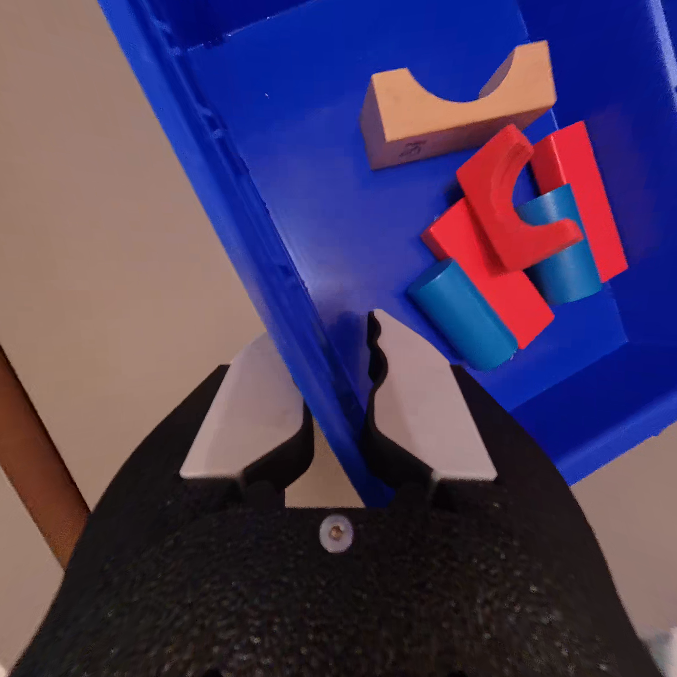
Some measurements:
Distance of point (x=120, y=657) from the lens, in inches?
about 1.5 in
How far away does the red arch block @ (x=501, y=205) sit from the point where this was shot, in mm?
about 139 mm
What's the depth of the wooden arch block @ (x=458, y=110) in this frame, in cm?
about 13.0 cm
